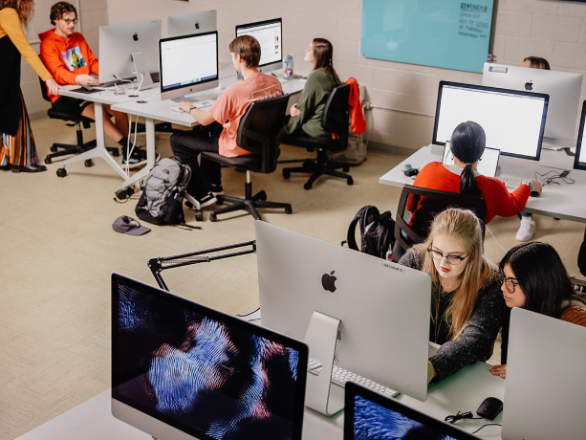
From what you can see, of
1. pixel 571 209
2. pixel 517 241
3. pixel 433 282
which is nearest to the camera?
pixel 433 282

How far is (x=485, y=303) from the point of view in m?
2.02

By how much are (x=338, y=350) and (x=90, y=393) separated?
1422 mm

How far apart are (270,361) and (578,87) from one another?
2907mm

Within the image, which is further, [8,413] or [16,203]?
[16,203]

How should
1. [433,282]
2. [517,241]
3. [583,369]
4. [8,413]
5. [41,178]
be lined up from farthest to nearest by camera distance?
[41,178]
[517,241]
[8,413]
[433,282]
[583,369]

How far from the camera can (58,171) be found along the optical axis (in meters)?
5.05

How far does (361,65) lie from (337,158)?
33.2 inches

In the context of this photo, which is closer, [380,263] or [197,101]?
[380,263]

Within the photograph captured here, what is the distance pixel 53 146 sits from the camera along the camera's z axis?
18.1ft

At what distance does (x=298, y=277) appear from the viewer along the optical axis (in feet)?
5.71

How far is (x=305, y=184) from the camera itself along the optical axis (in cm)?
510

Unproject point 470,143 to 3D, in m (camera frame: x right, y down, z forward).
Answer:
(0.80, -0.34, 2.97)

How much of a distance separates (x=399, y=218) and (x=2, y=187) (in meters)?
3.23

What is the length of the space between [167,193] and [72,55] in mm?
1657

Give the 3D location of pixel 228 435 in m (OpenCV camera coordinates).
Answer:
(-0.15, 0.49, 1.49)

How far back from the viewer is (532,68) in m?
3.71

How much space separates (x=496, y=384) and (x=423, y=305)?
1.61ft

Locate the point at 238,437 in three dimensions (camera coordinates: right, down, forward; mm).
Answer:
(-123, 491, 1482)

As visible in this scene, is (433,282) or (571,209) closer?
(433,282)

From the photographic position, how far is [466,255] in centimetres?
205

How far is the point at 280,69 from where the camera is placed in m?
5.64

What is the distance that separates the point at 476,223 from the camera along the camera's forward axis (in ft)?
6.82
